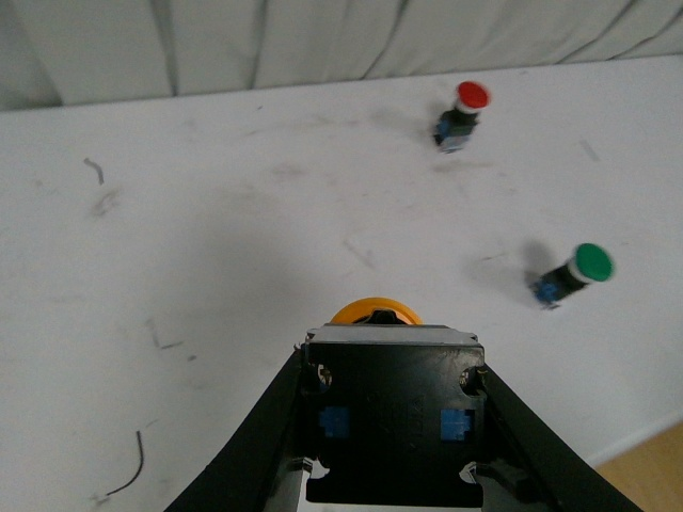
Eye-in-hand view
As far as I can tell, the point at (481, 253) is 45 cm from the camera.
From the viewpoint of this photo, the point at (258, 121) is 47 cm away.
Relative to the camera, the point at (528, 459) sits at a depth of 7 cm.
The camera is separated from the point at (575, 368) by 40 cm.
The camera's distance to the point at (641, 395) comes out to 41 cm.
The image puts the point at (266, 366) at a depth of 35 cm.
The estimated distance from the point at (481, 253) to the point at (575, 368) is 14 cm.
